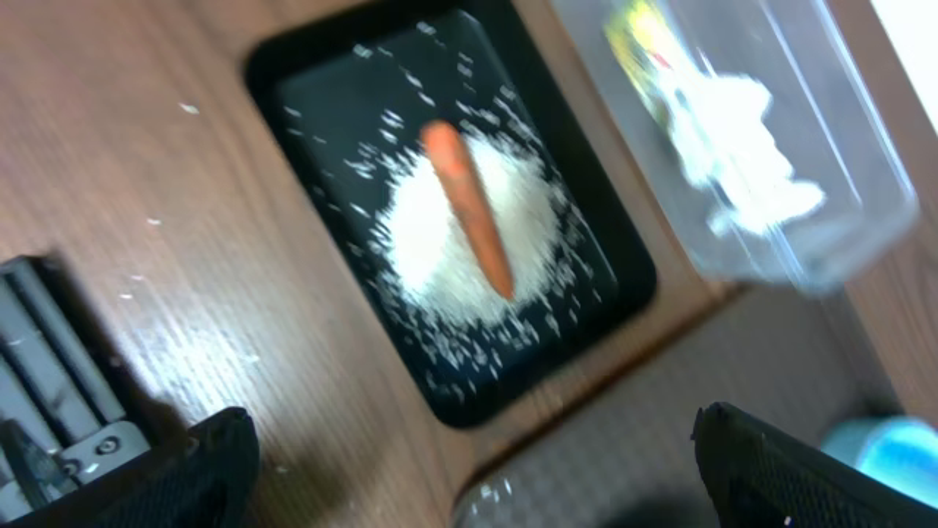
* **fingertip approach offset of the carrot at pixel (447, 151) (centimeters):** 24.6
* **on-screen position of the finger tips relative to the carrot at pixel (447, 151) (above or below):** below
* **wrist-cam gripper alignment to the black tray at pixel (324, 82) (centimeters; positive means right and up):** -10.1, +4.1
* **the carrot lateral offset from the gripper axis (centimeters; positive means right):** -1.6
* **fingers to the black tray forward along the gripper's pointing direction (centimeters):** 27.4
